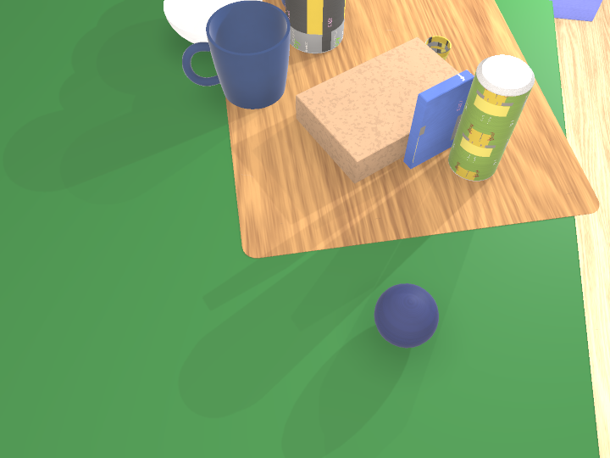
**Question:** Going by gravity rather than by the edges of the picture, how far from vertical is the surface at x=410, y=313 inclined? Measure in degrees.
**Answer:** about 69°

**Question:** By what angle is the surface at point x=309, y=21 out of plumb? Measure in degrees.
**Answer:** about 0°

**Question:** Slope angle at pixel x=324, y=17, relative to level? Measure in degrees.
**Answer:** about 90°

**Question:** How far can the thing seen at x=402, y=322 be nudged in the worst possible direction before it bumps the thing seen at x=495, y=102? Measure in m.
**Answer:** about 0.16m

